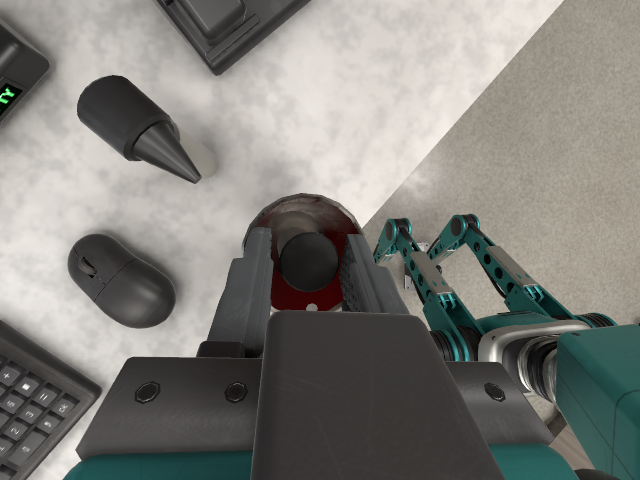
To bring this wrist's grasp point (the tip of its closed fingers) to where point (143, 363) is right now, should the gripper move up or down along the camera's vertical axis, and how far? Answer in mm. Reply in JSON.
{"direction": "down", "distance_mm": 21}

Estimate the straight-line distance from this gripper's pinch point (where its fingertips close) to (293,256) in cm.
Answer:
1.9

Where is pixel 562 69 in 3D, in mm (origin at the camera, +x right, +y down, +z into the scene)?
(1073, -755, 1280)

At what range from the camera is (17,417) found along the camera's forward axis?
284 millimetres

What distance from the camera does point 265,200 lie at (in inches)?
12.21

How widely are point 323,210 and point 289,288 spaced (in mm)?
59

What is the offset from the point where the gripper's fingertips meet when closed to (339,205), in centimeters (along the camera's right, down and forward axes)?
(1.7, -2.5, -0.5)

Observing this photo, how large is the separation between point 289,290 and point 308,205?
0.059m

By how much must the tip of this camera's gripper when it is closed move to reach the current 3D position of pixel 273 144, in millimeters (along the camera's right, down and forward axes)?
(-42, -108, 147)

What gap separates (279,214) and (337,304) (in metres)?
0.100

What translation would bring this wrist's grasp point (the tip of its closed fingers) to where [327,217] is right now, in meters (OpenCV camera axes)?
(0.012, -0.022, 0.037)

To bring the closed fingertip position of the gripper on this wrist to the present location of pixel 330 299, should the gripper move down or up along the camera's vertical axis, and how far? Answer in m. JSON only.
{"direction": "down", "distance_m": 0.028}

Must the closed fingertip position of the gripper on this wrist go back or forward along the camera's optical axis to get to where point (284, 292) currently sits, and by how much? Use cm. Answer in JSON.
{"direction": "forward", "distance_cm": 2.9}

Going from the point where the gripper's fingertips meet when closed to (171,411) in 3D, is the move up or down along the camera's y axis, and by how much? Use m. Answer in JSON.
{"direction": "down", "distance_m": 0.027}

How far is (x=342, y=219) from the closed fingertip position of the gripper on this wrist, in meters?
0.030

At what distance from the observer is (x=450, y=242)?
88.9 centimetres

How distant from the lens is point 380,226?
49.21 inches

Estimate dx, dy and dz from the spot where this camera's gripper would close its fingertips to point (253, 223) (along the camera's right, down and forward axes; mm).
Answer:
(-26, -15, -12)

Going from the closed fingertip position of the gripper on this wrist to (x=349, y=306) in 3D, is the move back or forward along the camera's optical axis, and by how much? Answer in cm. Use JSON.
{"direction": "back", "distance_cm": 2.4}

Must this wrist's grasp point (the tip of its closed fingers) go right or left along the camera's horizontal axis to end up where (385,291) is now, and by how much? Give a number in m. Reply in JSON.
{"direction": "right", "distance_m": 0.033}
